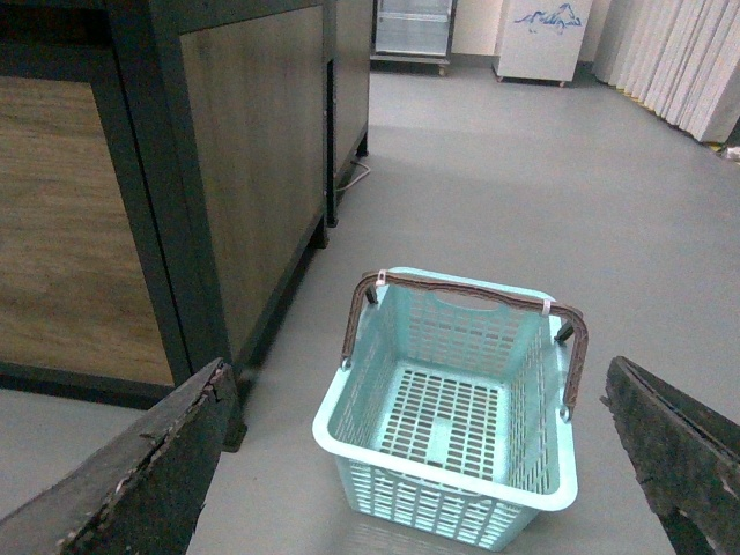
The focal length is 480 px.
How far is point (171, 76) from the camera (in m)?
0.465
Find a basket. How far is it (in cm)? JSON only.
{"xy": [443, 419], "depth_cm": 79.2}
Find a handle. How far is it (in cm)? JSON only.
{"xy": [546, 306], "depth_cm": 58.3}
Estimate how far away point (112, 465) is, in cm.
6.9
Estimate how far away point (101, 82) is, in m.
0.468
